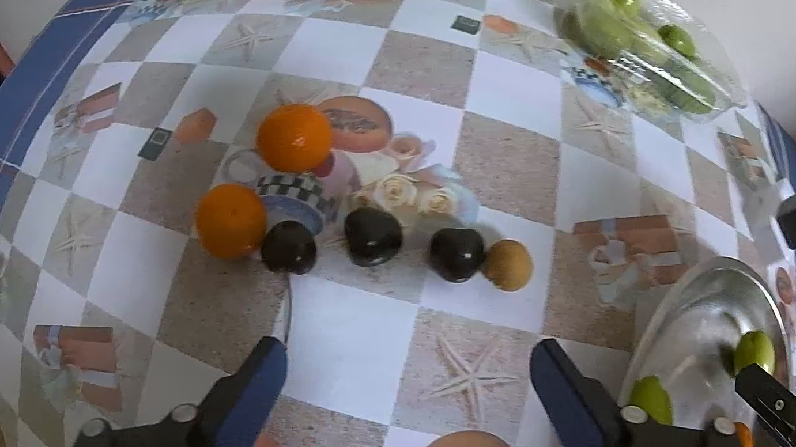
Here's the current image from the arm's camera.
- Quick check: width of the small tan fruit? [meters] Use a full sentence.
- A gripper closing on the small tan fruit needs an opening of about 0.026 metres.
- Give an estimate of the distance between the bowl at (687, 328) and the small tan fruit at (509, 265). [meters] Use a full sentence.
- Measured in 3D, the distance from the bowl to the small tan fruit is 0.151 metres.
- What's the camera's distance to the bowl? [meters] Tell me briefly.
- The camera depth at the bowl is 0.178 metres.
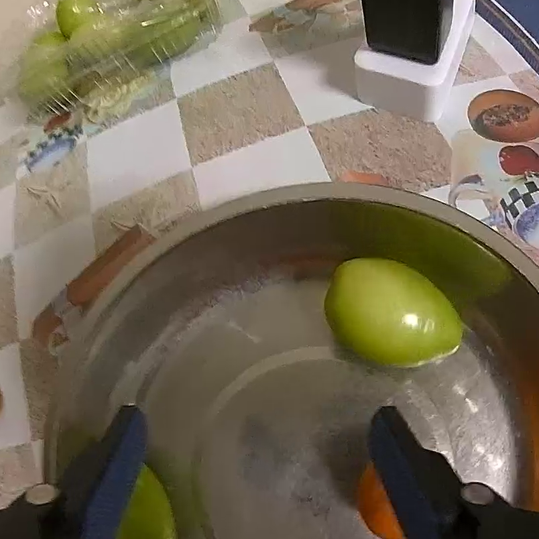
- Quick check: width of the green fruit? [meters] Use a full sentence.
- A gripper closing on the green fruit needs an opening of about 0.040 metres.
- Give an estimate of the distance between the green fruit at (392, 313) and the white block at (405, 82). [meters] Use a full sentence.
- Measured in 3D, the distance from the green fruit to the white block is 0.118 metres.
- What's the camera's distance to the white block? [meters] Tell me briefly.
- The camera depth at the white block is 0.171 metres.
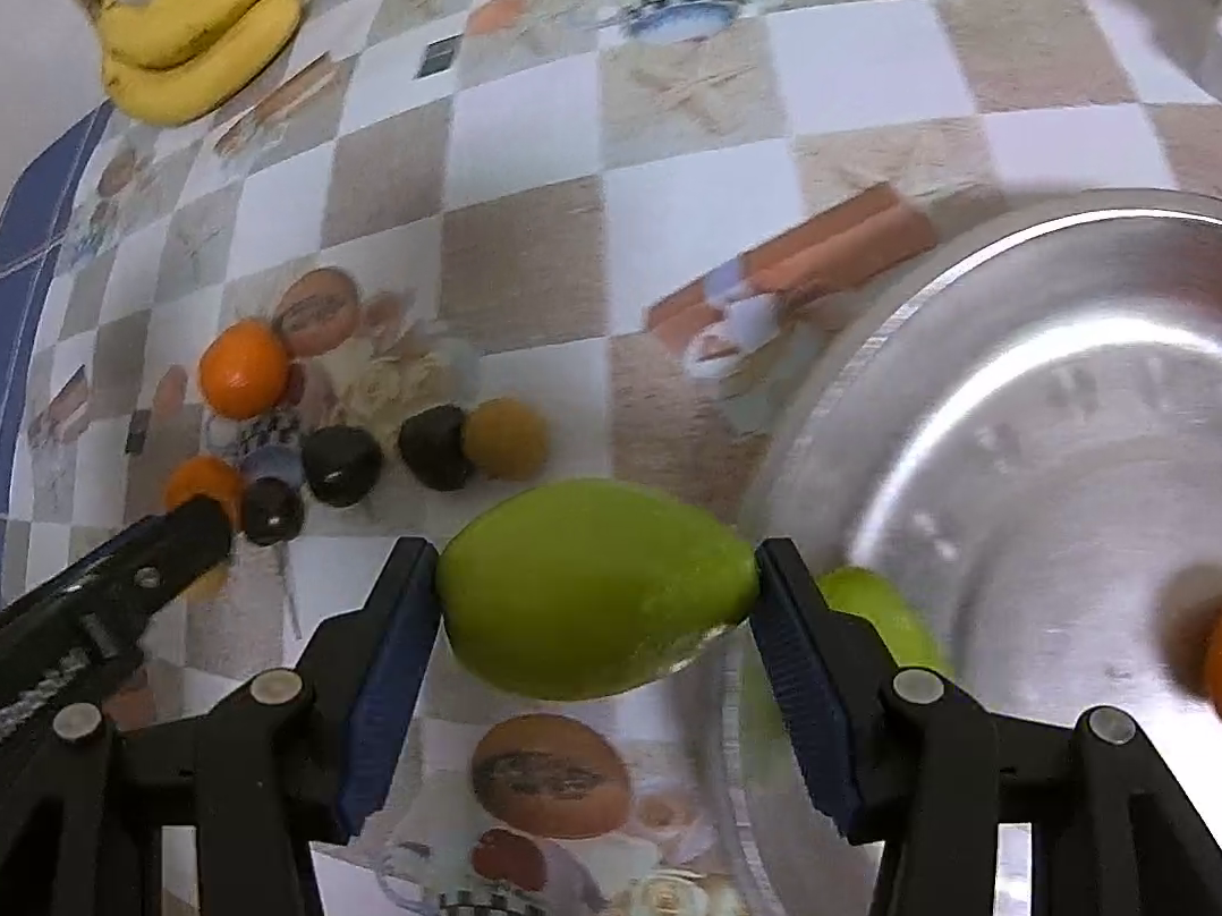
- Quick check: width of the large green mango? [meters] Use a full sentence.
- A gripper closing on the large green mango needs an opening of about 0.050 metres.
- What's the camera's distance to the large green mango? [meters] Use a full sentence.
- The camera depth at the large green mango is 0.100 metres.
